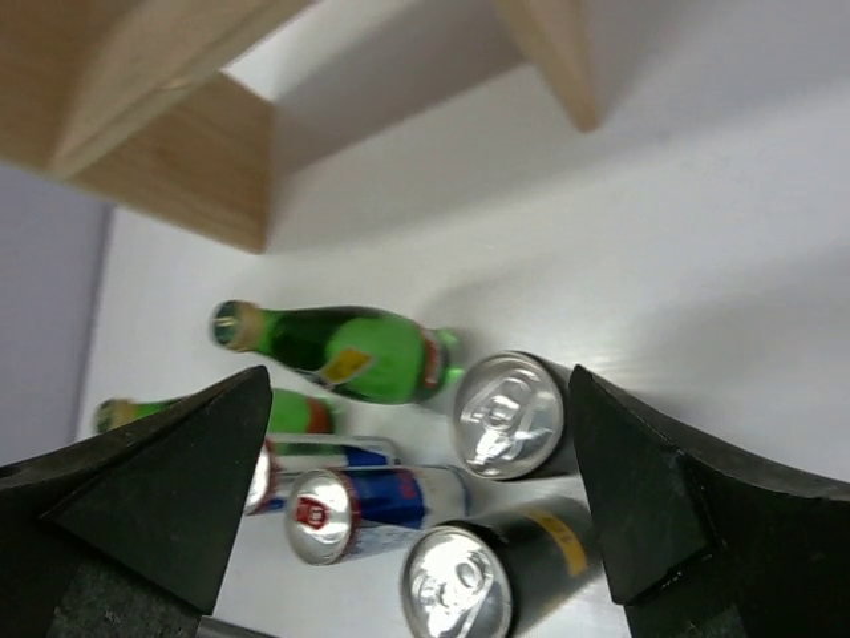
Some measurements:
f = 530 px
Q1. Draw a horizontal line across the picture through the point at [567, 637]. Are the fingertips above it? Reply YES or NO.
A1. YES

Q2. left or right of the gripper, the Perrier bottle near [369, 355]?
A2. left

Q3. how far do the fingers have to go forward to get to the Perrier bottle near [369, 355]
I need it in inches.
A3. roughly 4.5 in

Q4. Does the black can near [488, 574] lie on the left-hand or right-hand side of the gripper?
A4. right

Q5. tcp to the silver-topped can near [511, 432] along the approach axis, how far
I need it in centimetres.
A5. roughly 2.1 cm

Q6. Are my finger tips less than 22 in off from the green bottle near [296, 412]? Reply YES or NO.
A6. YES

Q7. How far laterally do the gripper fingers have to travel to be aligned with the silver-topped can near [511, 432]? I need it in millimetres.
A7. 37 mm right

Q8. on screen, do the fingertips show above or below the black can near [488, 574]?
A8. above

